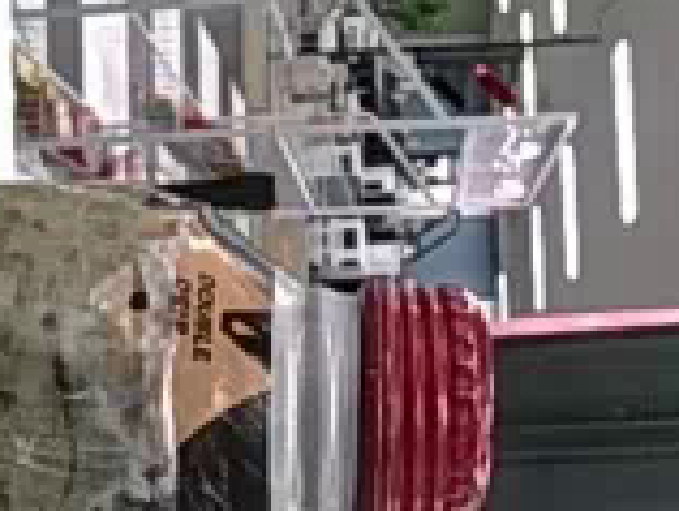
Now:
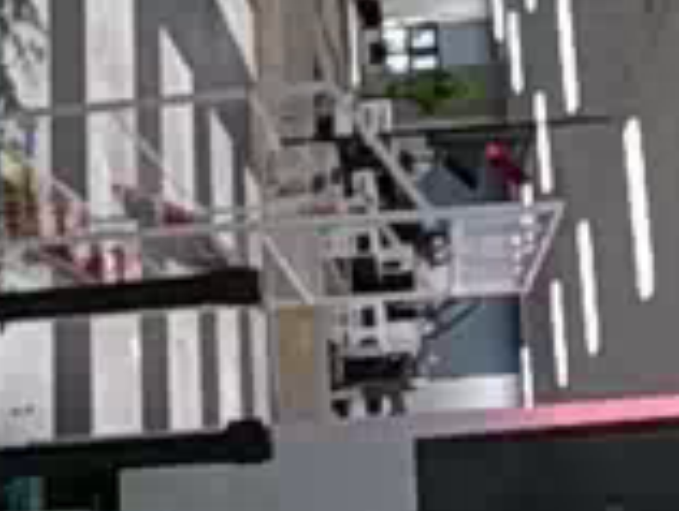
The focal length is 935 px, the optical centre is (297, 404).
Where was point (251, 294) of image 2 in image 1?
[267, 200]
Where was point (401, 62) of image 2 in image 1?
out of view
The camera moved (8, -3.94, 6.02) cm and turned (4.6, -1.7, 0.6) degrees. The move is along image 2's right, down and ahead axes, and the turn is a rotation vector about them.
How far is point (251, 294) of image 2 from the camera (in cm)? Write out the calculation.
In image 1: (267, 200)
Lens distortion: small
With the camera's turn undone = (267, 200) rotated by (-4.6, 1.7, -0.6) degrees = (293, 278)
Disparity in x = 293 - 251 = 42 px
Pixels from centre = 293 - 297 = -4 px
Depth = (focal length · move right - pixels from centre · move ahead) / disparity = (935 · 8 - (-4) · 6.02) / 42 = (7480 - (-24.08)) / 42 = 7504.08 / 42 = 178.7 cm
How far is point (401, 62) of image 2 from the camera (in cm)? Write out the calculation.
In image 1: out of view, so can't triangulate
Estimated depth ≈ 604.5 cm
